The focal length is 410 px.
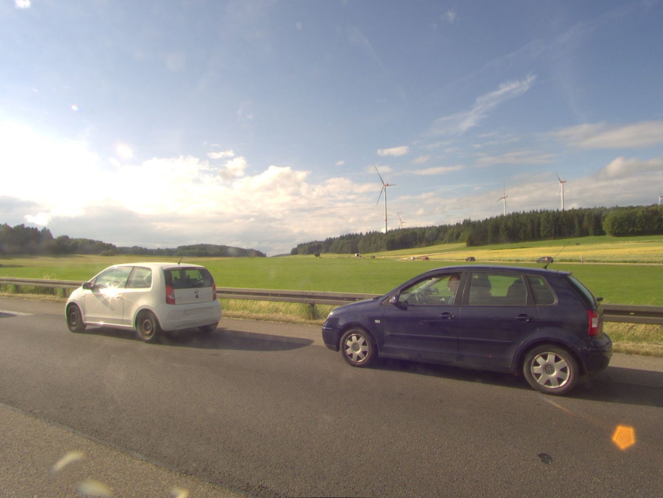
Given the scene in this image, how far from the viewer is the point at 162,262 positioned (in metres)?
8.09

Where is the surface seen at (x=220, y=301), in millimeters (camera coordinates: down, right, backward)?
(1059, -2342, -8528)

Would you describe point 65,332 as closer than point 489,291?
No

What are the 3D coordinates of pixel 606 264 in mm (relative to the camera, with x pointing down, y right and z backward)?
(2820, 50589, -75495)

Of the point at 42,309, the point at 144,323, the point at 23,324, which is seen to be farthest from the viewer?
the point at 42,309

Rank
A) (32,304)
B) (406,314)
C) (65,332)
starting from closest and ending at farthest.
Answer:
(406,314)
(65,332)
(32,304)

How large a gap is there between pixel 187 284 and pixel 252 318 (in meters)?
3.05

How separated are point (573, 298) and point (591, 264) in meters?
88.3

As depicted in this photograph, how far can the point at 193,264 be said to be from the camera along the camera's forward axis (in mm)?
8443

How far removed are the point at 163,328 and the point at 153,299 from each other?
1.94 ft

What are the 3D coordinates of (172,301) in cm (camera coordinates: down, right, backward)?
(94, -296, -753)

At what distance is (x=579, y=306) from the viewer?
4517mm

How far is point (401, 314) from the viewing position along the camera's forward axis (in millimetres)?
5485

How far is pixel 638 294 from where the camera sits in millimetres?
30952

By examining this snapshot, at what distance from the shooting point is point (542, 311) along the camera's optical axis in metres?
4.72

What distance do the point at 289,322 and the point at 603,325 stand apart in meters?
6.93

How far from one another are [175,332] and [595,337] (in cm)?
746

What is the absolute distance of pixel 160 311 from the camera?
7.38 m

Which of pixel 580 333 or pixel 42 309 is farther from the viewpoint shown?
pixel 42 309

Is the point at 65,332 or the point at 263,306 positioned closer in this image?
the point at 65,332

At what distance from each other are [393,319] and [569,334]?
80.3 inches

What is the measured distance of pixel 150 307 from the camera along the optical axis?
7.45 metres

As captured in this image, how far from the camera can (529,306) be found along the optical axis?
536 cm
